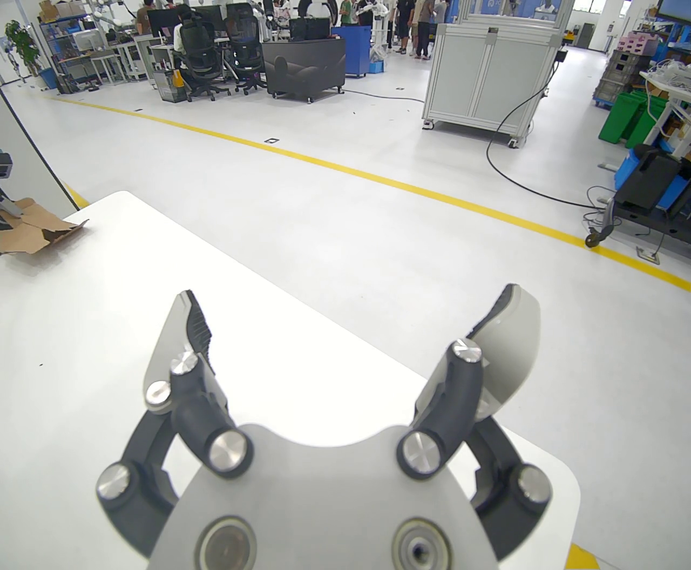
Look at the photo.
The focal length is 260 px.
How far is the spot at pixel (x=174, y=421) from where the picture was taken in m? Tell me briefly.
0.06 metres from the camera.

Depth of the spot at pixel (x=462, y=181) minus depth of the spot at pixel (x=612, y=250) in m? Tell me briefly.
0.50 metres farther.

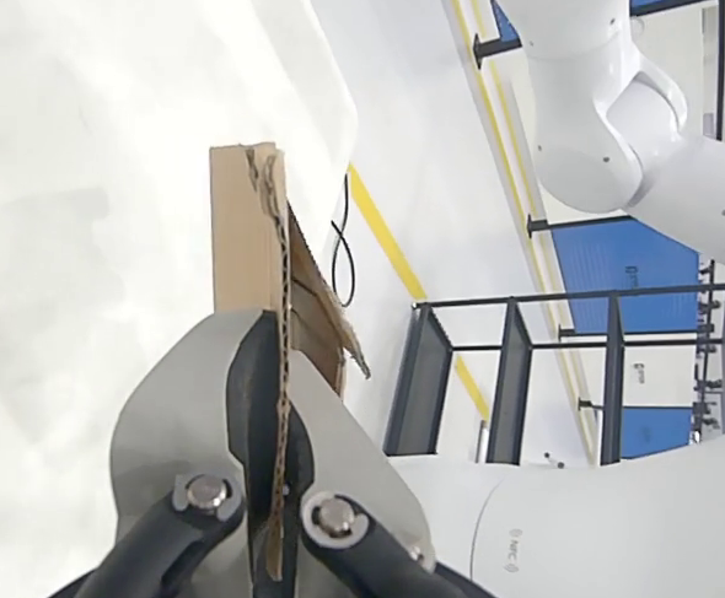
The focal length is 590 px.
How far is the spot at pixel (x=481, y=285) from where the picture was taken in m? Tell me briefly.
3.27 metres from the camera.

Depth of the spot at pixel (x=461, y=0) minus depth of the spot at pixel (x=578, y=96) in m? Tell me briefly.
2.66 metres farther.

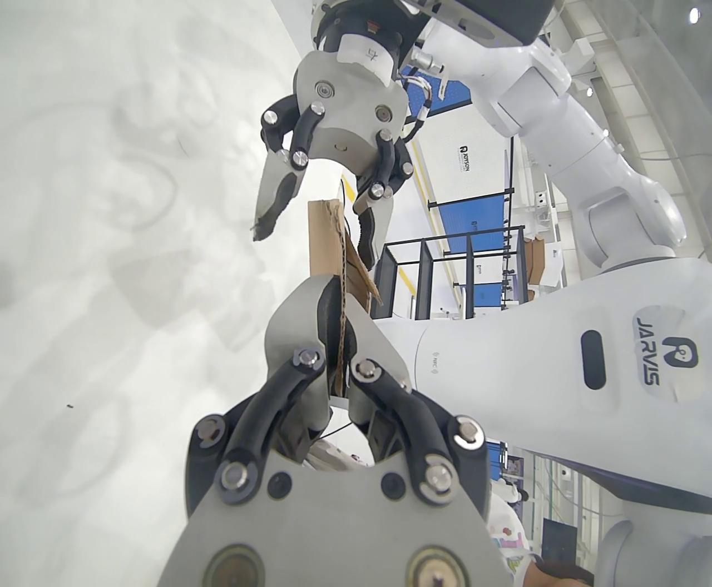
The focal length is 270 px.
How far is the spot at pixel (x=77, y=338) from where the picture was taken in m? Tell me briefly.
0.20 metres from the camera.

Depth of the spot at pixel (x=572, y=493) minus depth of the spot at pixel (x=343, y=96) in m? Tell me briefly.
3.68 metres farther.

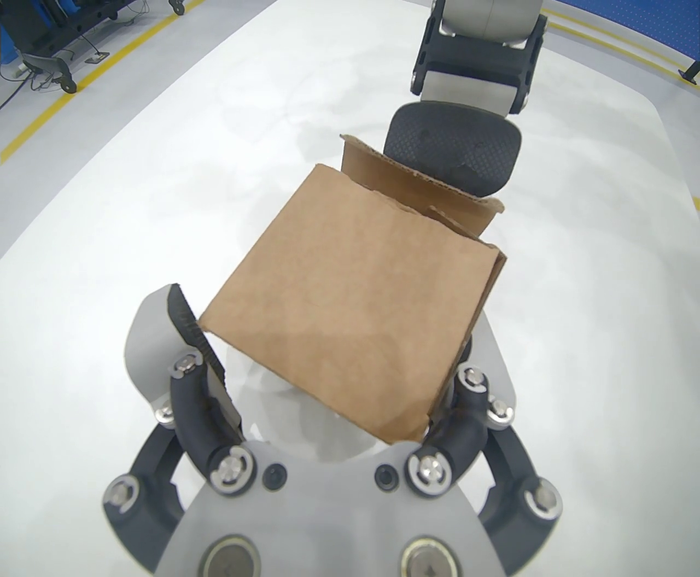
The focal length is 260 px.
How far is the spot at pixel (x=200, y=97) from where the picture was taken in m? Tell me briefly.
0.25 metres from the camera.

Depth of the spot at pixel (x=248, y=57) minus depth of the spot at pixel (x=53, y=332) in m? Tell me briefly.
0.13 metres farther.

